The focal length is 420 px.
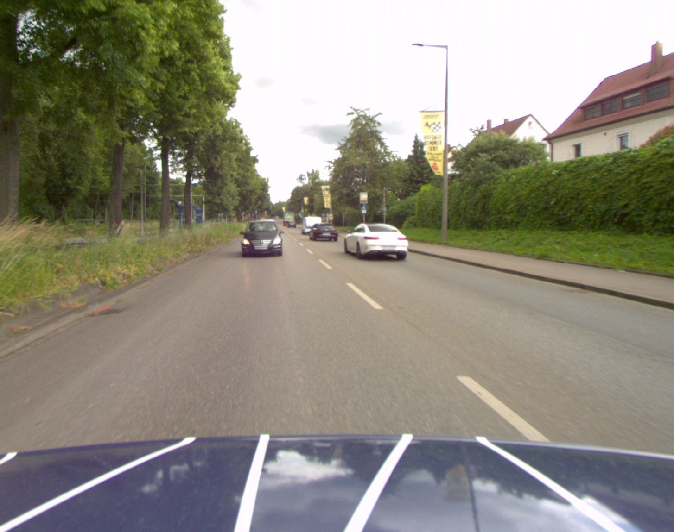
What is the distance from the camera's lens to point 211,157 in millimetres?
25731

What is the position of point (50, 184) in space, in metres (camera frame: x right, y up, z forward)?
(-25.57, 7.11, 33.25)

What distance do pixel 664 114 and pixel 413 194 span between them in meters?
20.4

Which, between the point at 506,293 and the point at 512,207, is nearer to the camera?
the point at 506,293

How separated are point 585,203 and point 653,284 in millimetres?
6859

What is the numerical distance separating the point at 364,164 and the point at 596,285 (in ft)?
125

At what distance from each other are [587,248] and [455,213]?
1243cm

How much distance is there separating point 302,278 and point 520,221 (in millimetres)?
13225

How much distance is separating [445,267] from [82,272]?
1168cm

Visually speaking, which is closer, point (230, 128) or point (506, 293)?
point (506, 293)

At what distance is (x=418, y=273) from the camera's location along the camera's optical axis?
13607mm

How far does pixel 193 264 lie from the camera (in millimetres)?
16016

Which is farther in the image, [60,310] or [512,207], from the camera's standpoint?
[512,207]

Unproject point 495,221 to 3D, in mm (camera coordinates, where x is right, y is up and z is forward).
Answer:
(7798, 2392, 23200)

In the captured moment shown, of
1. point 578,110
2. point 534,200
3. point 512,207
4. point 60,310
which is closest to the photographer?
point 60,310

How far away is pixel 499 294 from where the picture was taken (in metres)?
10.2

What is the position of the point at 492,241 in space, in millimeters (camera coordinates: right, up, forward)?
(6941, 1235, 21075)

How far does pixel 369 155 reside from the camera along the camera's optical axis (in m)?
48.2

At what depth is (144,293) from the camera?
9524 millimetres

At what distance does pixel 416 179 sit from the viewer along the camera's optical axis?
44176 mm

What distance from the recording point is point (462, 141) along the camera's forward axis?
3174cm

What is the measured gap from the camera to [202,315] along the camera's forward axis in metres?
7.36

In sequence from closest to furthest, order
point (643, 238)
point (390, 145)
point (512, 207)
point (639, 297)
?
point (639, 297), point (643, 238), point (512, 207), point (390, 145)
